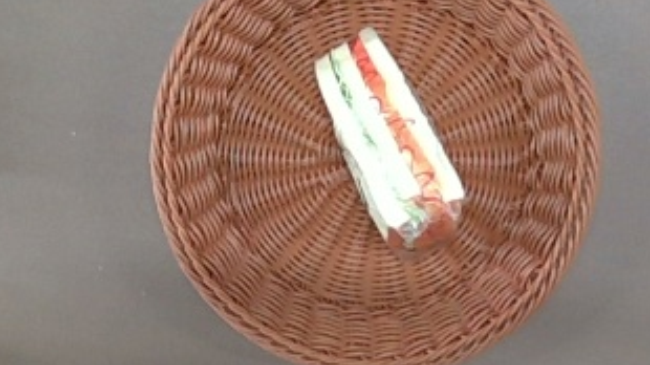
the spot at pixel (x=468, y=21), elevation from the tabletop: 0.018 meters.
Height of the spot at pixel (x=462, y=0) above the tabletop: 0.031 meters.
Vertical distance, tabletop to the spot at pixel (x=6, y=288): 0.000 meters.
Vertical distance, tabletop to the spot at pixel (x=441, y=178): 0.120 meters.
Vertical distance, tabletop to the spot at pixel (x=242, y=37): 0.033 meters.
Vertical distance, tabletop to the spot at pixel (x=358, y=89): 0.068 meters.
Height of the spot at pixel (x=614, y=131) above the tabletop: 0.000 meters.
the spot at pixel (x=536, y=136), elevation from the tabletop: 0.020 meters.
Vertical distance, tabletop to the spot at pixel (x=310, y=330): 0.039 meters.
